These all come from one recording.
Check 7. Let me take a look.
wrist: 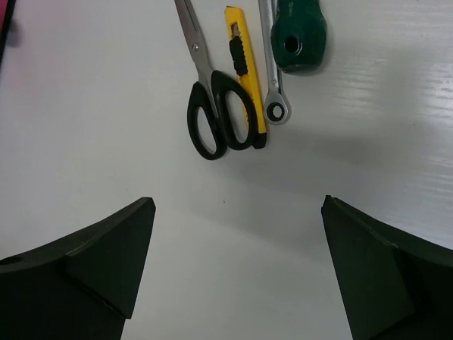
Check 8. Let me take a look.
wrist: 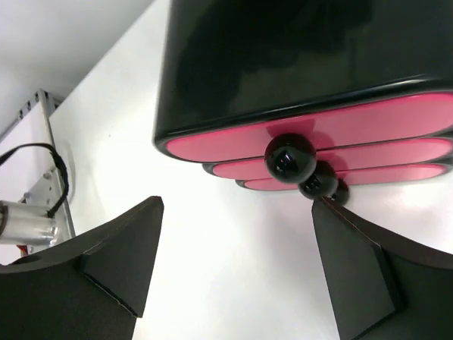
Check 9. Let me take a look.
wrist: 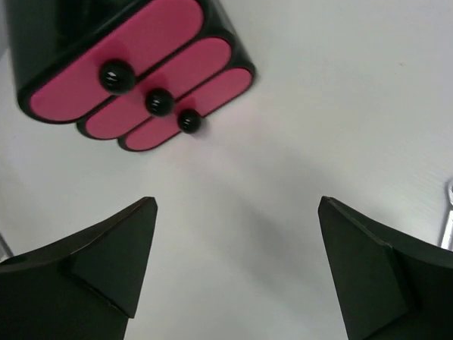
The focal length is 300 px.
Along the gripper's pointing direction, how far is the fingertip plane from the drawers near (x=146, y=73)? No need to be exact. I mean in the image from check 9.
Approx. 160 mm.
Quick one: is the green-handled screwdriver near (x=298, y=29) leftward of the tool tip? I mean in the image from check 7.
No.
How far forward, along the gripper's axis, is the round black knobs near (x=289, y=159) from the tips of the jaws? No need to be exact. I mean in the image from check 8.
About 29 mm.
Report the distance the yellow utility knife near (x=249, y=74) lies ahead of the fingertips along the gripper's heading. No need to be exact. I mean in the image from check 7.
Roughly 102 mm ahead of the tips.
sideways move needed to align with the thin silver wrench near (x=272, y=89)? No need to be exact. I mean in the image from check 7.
Looks like 24 mm to the right.
